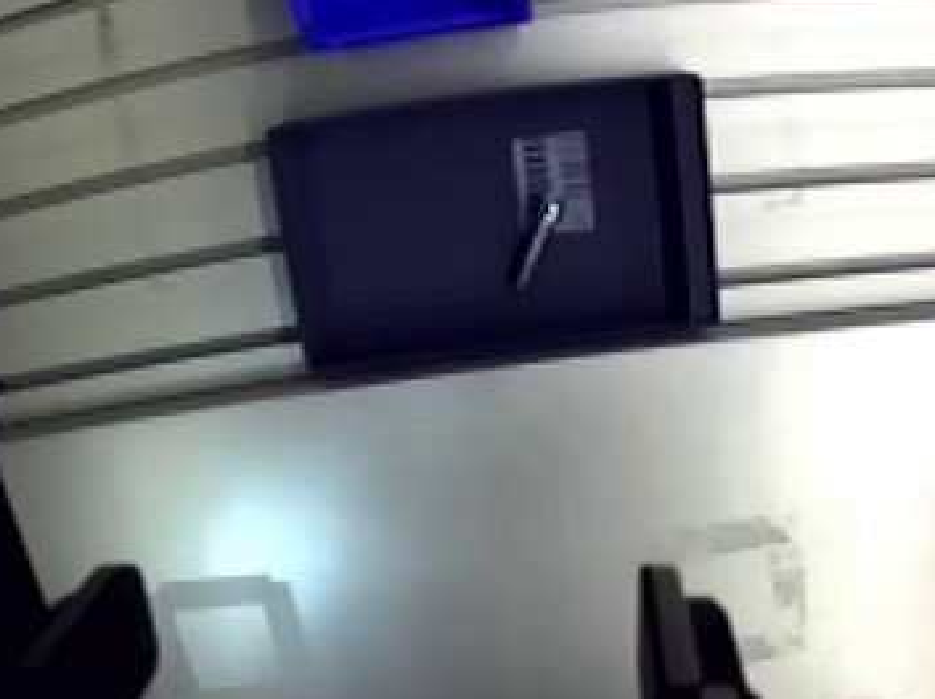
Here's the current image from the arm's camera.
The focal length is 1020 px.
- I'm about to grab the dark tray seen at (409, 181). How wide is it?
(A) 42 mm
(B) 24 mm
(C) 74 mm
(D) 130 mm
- (D)
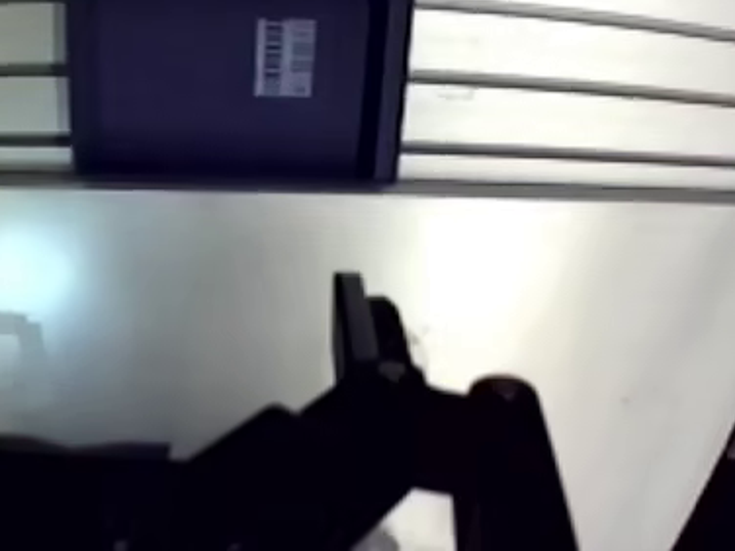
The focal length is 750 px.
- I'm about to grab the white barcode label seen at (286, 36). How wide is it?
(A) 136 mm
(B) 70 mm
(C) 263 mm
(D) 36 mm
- (D)
